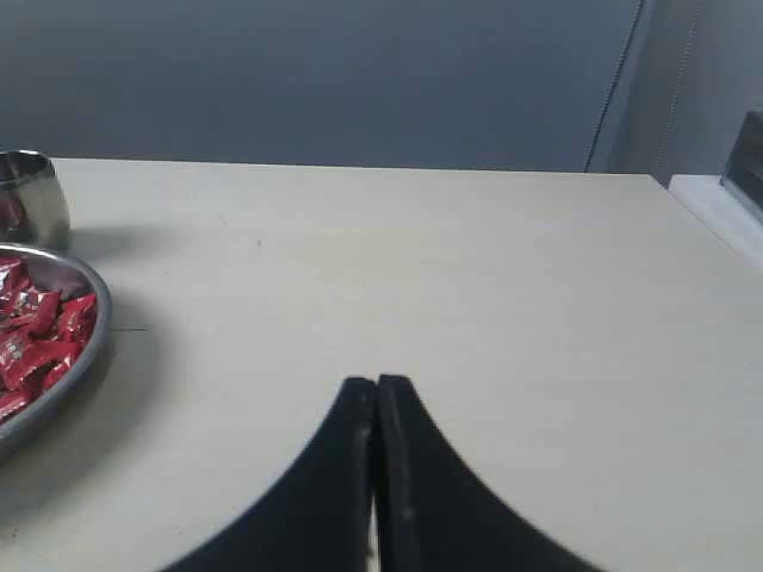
### What's the distance from the claw tips to the small steel cup near (32, 203)?
Looks like 16.9 in.

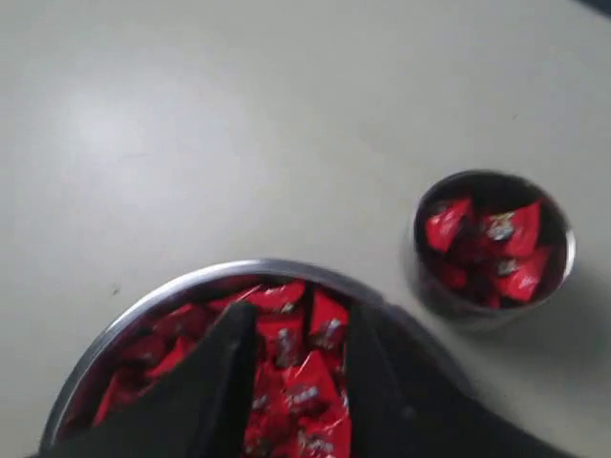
### What's the distance from the claw tips to the small steel cup near (497, 190)?
Looks like 5.5 in.

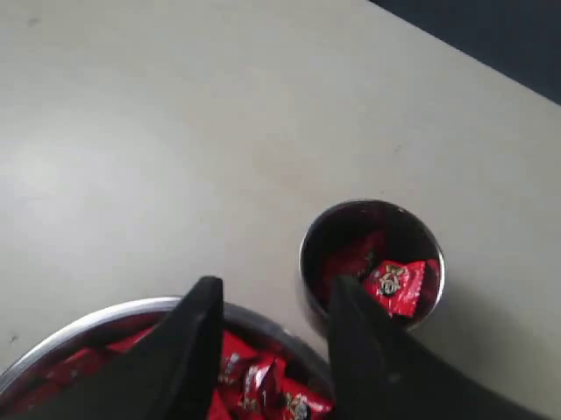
### What's the distance from the claw tips to the small steel cup near (347, 220)?
Looks like 4.3 in.

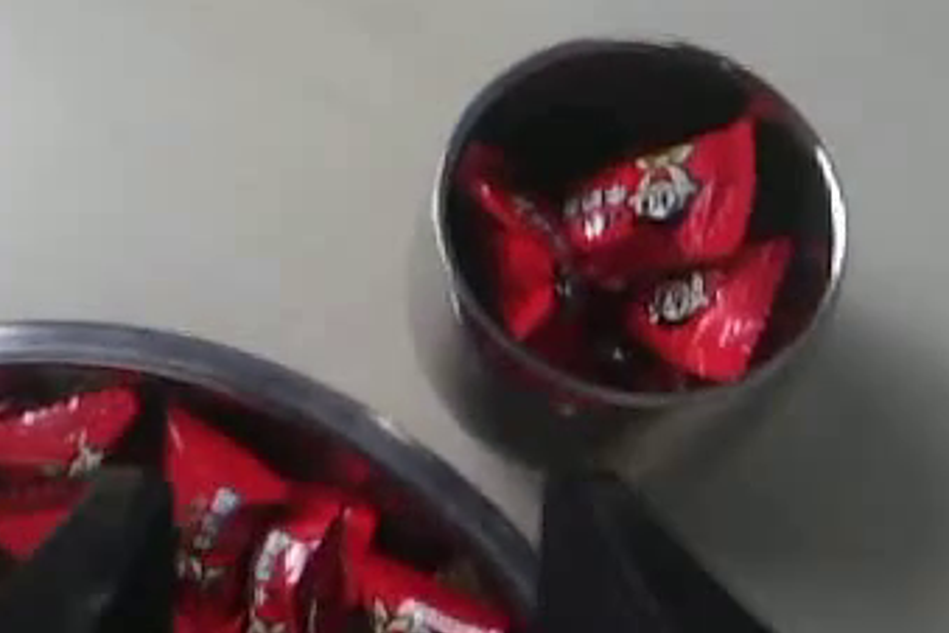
### What's the distance from the claw tips to the small steel cup near (583, 105)?
Looks like 5.6 in.

